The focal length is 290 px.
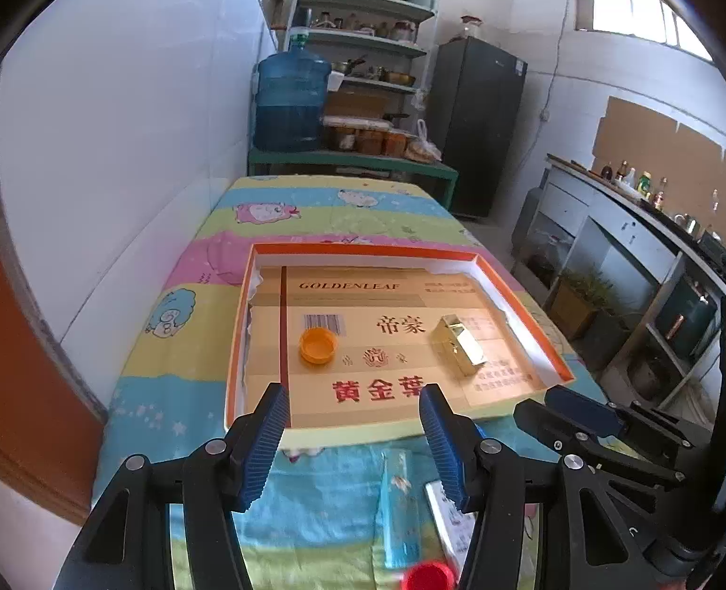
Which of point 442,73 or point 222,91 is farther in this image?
point 442,73

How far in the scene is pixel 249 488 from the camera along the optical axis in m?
0.063

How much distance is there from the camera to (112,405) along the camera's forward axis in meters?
0.155

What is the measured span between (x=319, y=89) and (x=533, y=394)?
1.079 meters

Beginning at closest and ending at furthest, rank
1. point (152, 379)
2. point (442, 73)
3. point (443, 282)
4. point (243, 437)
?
point (243, 437), point (152, 379), point (443, 282), point (442, 73)

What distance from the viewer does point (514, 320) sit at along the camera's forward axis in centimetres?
31.4

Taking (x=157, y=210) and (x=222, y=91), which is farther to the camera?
(x=222, y=91)

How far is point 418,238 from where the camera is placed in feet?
1.558

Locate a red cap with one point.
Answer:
(429, 581)

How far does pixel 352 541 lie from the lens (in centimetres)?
12.8

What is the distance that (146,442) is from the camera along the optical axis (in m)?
0.145

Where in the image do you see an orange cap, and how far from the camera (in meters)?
(318, 345), 0.239 meters

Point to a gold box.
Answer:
(459, 344)

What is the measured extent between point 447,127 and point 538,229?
0.969 metres

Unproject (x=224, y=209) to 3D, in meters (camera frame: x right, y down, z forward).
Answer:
(-0.251, -0.159, 0.477)

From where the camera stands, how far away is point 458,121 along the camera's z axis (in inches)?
68.05

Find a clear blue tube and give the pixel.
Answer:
[400, 505]

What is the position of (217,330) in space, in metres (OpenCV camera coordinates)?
(-0.134, 0.031, 0.245)

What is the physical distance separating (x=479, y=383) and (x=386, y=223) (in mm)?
341

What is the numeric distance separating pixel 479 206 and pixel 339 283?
87.68 inches

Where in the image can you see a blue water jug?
[289, 103]

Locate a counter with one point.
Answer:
[645,236]

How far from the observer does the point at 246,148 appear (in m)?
0.817
